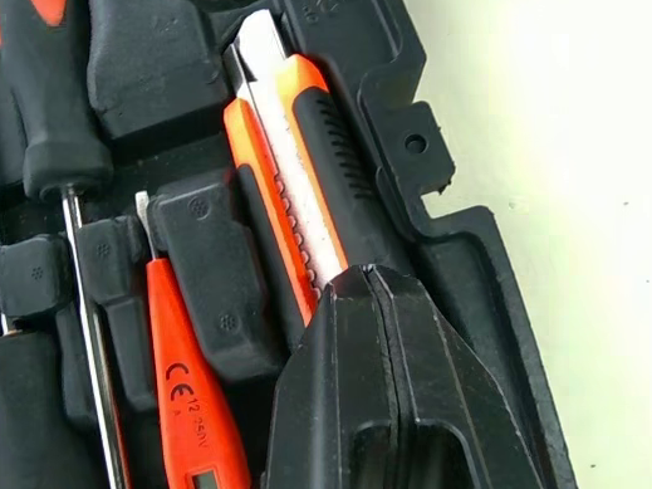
Query: Estimate the distance from the camera to pixel (313, 275). (Unit: centimeters) Roughly is fine. Tell me briefly.
Result: 12 cm.
Query: Estimate the real-world distance between pixel (313, 275) and the utility knife at pixel (297, 180). (Unit: centimeters) Roughly is fine. Answer in a sentence.
Result: They're about 2 cm apart.
Query: In three-dimensional space, how far apart are pixel (631, 5) and pixel (613, 280) (centimeters)? Roughly is fine. Answer in a sentence.
Result: I get 8 cm.
Query: From where this photo was taken, how far away is the utility knife at pixel (297, 180) (centimeters)? Roughly is fine. Tell me briefly.
Result: Around 12 cm.
Query: How far off is pixel (170, 307) from whoever took this picture (centimeters)? Roughly is fine. Tell me briefly.
Result: Roughly 12 cm from the viewpoint.
